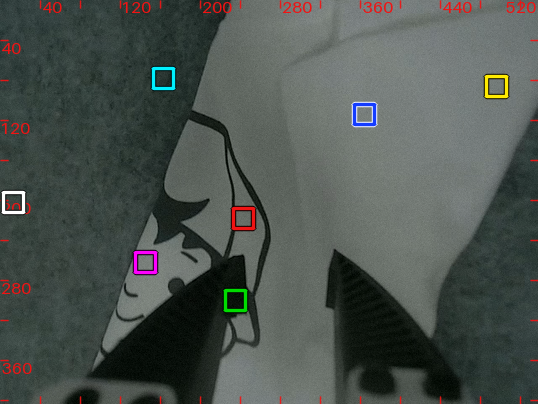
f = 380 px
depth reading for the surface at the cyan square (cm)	17.8
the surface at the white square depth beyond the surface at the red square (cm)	2.7
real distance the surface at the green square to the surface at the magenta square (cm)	8.6
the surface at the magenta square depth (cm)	19.3
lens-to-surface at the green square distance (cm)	12.5
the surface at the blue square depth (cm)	15.4
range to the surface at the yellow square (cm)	14.6
